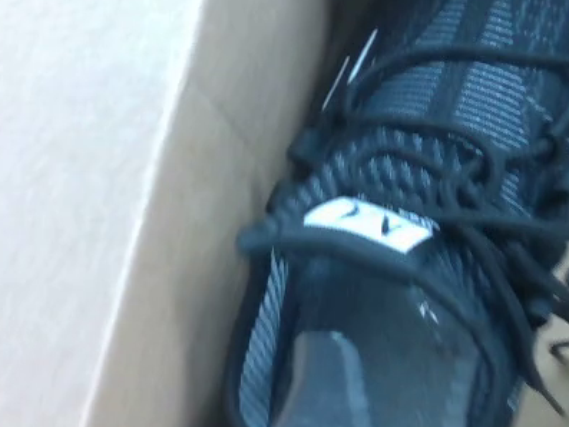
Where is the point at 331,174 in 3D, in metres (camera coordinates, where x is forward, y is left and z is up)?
(0.241, -0.013, 0.011)

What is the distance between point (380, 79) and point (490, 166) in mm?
47

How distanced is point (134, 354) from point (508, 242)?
0.336 feet

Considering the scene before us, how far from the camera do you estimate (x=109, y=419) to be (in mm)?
214

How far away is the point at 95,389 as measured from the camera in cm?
20.6

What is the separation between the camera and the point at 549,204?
252mm

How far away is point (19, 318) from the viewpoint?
22.6 centimetres

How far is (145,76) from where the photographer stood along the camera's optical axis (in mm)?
223

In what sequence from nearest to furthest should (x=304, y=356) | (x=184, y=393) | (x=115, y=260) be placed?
(x=304, y=356) < (x=115, y=260) < (x=184, y=393)

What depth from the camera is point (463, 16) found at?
266 millimetres

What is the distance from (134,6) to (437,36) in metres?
0.092

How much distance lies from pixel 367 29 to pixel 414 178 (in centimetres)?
7.5

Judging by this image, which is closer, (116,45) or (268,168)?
(116,45)

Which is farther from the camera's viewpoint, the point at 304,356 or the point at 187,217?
the point at 187,217

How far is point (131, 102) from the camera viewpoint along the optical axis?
0.223m

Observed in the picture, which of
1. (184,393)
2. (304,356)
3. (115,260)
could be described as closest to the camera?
(304,356)

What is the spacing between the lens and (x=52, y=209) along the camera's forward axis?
231mm

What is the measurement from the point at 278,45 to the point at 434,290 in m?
0.104

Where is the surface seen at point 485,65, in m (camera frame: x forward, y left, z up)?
(0.255, -0.057, 0.043)

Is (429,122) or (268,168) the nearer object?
(429,122)

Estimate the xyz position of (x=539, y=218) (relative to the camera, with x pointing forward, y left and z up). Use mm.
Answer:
(246, -70, -1)

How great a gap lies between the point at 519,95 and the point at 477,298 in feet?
0.205

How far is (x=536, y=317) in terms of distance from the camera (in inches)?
9.61
